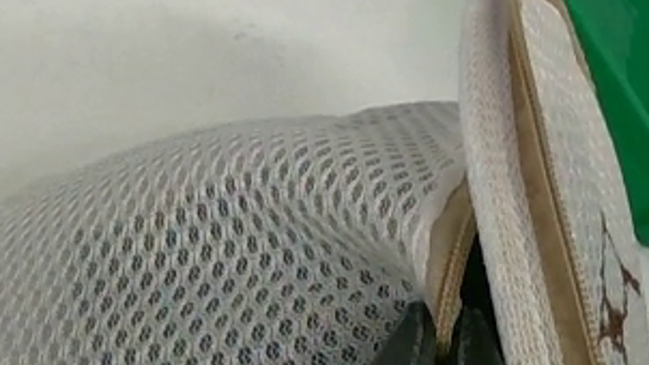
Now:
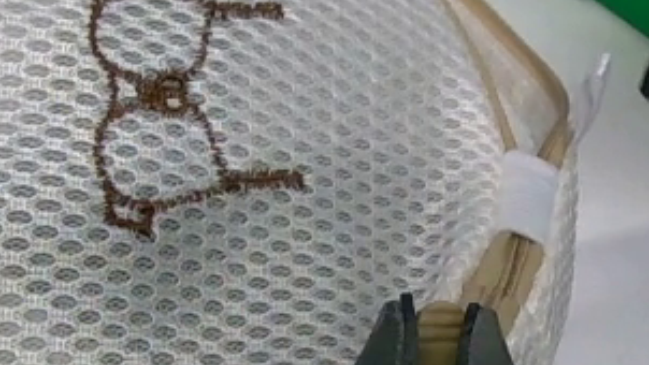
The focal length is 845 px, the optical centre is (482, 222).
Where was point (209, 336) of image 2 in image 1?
out of view
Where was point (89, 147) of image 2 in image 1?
hidden
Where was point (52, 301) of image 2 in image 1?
out of view
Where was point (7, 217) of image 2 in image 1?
out of view
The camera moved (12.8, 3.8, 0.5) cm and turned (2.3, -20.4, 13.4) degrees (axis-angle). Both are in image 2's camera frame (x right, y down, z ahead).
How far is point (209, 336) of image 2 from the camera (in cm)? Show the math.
In image 1: out of view, so can't triangulate
Depth ~ 15.3 cm
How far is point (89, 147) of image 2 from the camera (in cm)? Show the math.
In image 1: hidden, so can't triangulate
Depth ~ 15.4 cm
